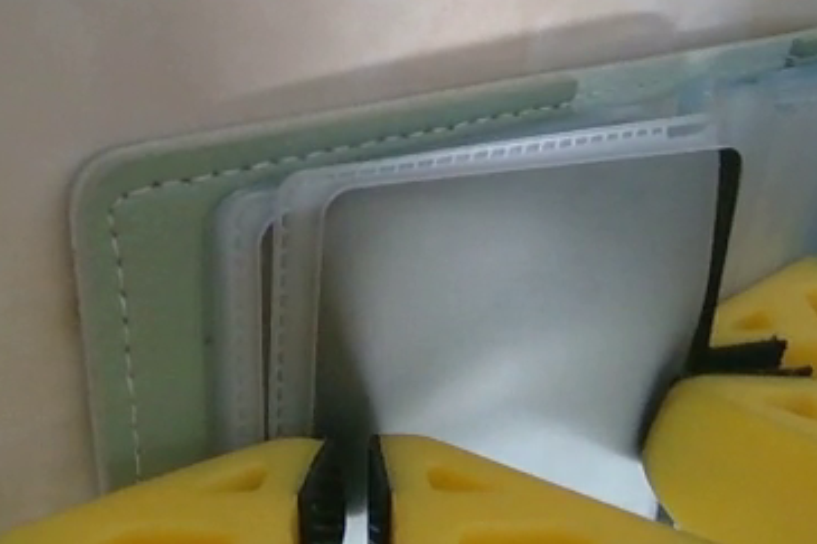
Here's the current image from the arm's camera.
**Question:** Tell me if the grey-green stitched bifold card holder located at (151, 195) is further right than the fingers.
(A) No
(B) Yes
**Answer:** A

